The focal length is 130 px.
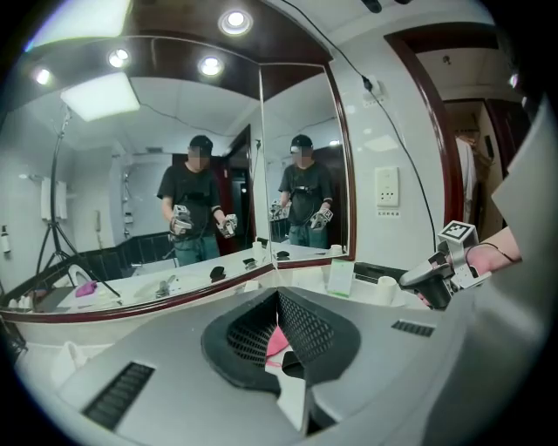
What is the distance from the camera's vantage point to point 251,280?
0.475 metres

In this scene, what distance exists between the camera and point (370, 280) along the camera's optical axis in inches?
19.29

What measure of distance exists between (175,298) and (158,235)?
2.144 m

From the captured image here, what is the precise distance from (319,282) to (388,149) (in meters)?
0.603

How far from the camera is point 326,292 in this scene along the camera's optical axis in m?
0.481

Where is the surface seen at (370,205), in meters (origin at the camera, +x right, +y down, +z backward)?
(0.392, -0.063, -0.474)

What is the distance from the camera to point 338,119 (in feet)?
1.603

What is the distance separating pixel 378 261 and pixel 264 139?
2.356 feet

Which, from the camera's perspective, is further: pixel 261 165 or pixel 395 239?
pixel 261 165

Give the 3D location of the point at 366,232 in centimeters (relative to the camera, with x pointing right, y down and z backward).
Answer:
(38.9, 5.1, -49.9)

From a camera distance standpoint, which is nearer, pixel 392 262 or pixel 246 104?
pixel 392 262

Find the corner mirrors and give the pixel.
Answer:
(201, 173)

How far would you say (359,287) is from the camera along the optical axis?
0.493m

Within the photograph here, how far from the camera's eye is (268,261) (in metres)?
0.546

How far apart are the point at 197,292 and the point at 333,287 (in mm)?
508

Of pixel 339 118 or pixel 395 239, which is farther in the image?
pixel 339 118

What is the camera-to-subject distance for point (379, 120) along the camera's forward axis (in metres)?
0.371

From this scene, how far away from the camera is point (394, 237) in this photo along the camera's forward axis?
16.22 inches
